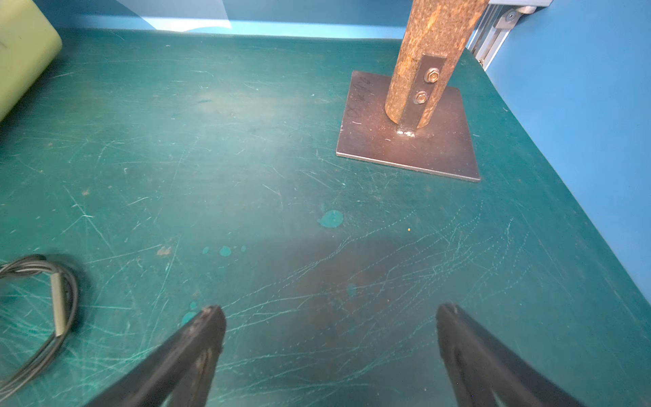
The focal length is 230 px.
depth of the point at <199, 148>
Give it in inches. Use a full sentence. The distance from the camera to the point at <199, 148> is 9.1 in.
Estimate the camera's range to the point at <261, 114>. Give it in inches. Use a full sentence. The point at <261, 114> appears at a camera distance of 10.4 in.
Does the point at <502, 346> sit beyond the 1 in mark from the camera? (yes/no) Yes.
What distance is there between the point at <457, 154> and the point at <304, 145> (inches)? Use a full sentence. The direct distance between the point at <457, 154> and the point at <304, 145> works out to 6.5 in.
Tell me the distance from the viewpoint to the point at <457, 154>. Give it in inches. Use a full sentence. Judging by eye, the point at <457, 154> is 9.8 in from the camera.
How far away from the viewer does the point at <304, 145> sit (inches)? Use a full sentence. The camera is separated from the point at <304, 145> by 9.6 in.
